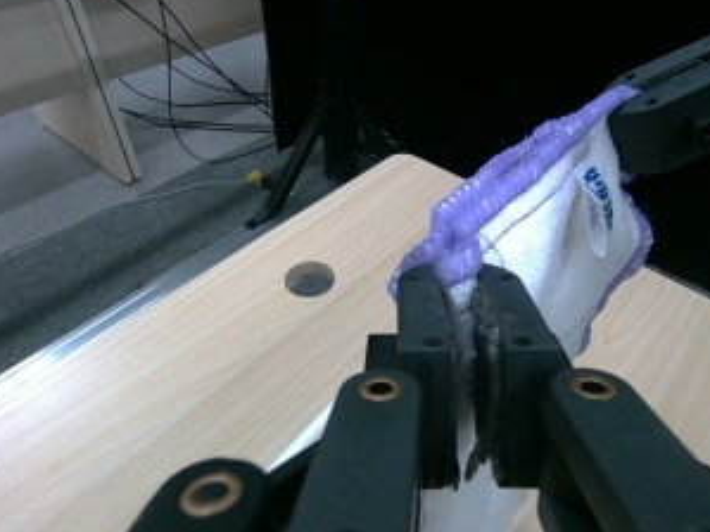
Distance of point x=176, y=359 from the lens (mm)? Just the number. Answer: 453
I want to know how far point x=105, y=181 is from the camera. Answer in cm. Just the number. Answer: 170.6
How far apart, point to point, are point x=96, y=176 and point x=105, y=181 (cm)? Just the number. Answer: 4.6
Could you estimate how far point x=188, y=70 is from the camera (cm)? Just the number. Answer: 206.4
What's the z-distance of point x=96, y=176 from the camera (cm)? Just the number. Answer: 172.7
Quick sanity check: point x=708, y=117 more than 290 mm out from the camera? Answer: no
